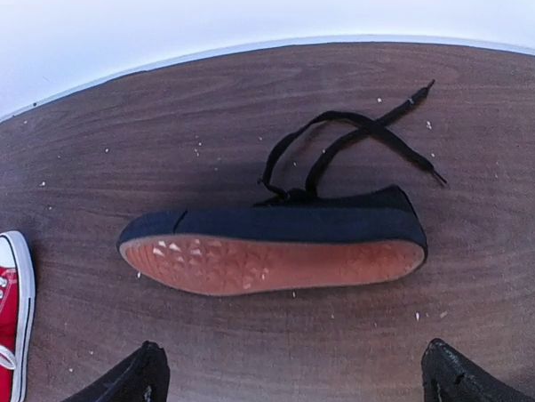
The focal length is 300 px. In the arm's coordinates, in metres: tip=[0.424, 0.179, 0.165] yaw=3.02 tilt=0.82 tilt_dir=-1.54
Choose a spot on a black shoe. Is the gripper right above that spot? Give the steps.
Black shoe: pixel (299, 239)
Where the gripper would land: (323, 338)
Gap right in the picture: about -0.008 m
Gap up in the picture: about 0.065 m
Picture right, in the arm's axes = (cos(yaw), sin(yaw)) = (cos(3.02), sin(3.02)) = (-0.993, 0.121)
Picture up, in the arm's axes = (-sin(yaw), cos(yaw)) = (-0.121, -0.993)
Move = gap right * picture right + gap up * picture up = -0.008 * (-0.993, 0.121) + 0.065 * (-0.121, -0.993) = (0.000, -0.066) m
New position = tip + move = (0.424, 0.179) + (0.000, -0.066) = (0.424, 0.113) m
Distance to move = sqrt(0.000^2 + (-0.066)^2) = 0.066 m
Lined up (within 0.02 m)? 0.066 >= 0.02, so no
